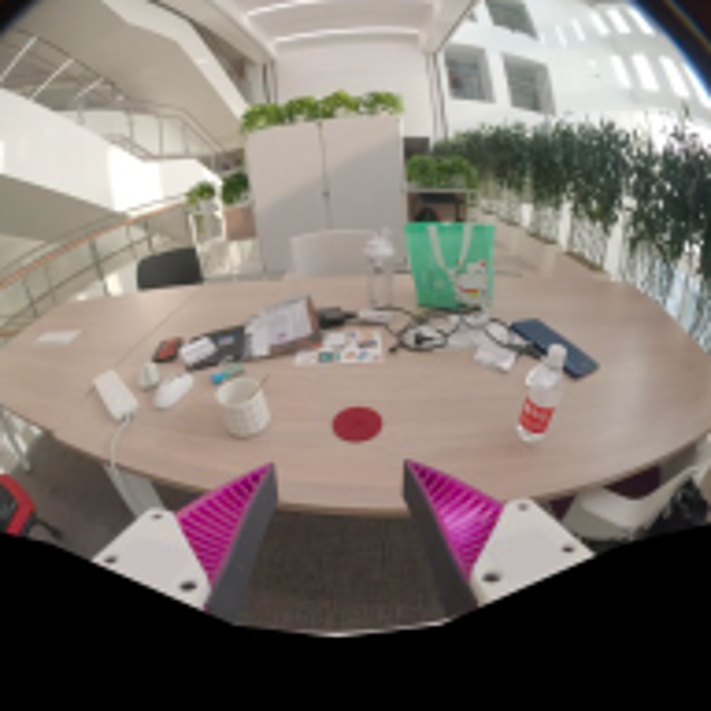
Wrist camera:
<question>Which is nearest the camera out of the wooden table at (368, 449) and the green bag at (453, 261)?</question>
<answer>The wooden table is closest.</answer>
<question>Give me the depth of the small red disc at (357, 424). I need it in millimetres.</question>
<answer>567 millimeters from the camera.</answer>
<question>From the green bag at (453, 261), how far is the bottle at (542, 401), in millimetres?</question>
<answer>About 527 millimeters.</answer>
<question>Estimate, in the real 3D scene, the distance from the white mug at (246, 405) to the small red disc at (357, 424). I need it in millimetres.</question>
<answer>About 196 millimeters.</answer>
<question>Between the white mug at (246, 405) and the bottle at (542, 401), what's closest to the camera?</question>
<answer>The bottle, I think.</answer>
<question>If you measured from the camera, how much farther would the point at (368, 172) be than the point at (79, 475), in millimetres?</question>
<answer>The point at (368, 172) sits 1484 millimeters further back.</answer>
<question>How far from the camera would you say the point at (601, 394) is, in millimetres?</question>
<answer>It's about 560 millimeters away.</answer>
